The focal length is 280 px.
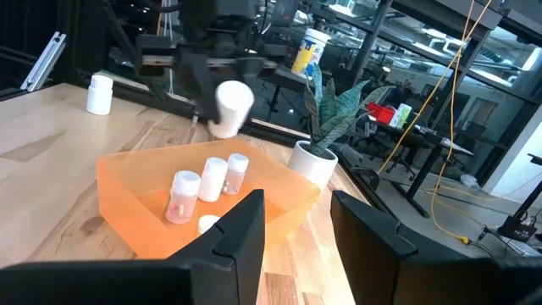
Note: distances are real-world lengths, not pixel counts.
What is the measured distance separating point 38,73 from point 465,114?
4.52m

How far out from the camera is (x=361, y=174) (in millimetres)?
726

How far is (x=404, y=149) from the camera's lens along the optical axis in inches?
137.72

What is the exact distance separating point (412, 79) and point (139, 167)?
12.528 ft

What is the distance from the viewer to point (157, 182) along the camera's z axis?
380 millimetres

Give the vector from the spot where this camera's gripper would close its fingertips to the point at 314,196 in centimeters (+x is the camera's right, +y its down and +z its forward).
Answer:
(4.6, 4.6, 29.4)

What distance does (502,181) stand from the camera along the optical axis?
393.8 cm

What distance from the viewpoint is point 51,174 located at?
34.9cm

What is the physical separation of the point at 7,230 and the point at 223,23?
29.9 cm

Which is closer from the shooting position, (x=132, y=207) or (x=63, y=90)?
(x=132, y=207)

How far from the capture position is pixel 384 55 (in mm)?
3464

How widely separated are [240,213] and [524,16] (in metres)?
4.69

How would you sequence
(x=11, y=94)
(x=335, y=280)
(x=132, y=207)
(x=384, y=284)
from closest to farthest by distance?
1. (x=384, y=284)
2. (x=132, y=207)
3. (x=335, y=280)
4. (x=11, y=94)

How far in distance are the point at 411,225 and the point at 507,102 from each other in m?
2.60

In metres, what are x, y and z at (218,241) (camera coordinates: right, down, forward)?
(-0.014, 0.021, 0.065)

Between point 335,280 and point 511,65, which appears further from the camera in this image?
point 511,65

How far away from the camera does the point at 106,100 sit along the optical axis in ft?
1.79

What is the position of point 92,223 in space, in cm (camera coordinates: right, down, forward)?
(-20.5, 7.9, 30.3)

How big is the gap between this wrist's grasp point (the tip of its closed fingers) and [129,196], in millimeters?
229

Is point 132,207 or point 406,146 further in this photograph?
point 406,146

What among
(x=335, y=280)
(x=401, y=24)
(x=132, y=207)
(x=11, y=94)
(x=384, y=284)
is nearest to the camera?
(x=384, y=284)

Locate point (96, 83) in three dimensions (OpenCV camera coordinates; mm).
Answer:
(-350, -135, 528)

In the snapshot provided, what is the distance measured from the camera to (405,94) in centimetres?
331.9

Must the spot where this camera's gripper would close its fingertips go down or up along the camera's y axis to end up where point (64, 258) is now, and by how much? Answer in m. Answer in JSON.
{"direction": "down", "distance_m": 0.081}

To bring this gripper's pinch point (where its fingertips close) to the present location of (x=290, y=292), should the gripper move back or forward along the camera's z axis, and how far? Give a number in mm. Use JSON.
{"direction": "forward", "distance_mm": 202}

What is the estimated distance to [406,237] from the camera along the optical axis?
66 mm

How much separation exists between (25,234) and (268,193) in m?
0.31
